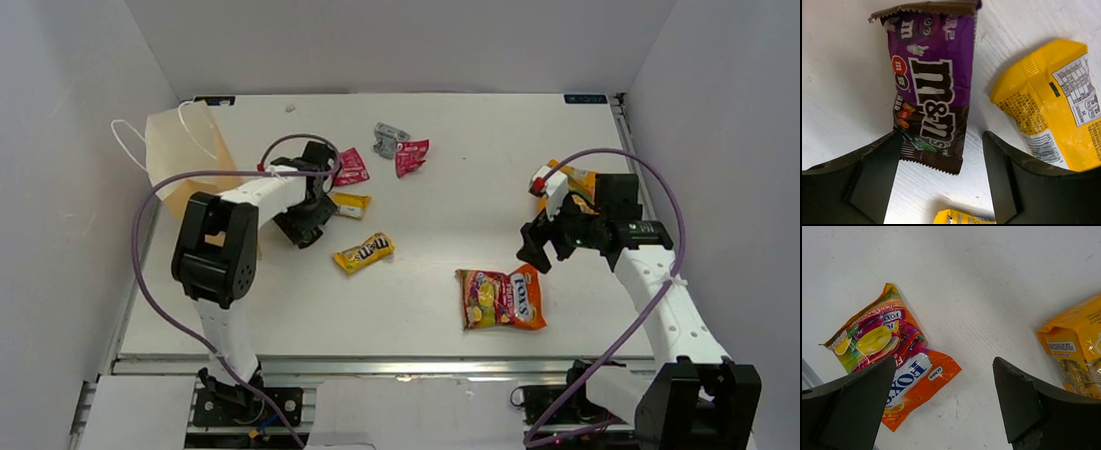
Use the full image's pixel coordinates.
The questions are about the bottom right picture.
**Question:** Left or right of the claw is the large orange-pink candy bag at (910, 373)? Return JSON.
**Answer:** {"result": "left"}

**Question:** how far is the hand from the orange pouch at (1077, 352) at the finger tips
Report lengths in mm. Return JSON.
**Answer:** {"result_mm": 159}

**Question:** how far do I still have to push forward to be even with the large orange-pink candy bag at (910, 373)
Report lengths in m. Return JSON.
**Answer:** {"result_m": 0.032}

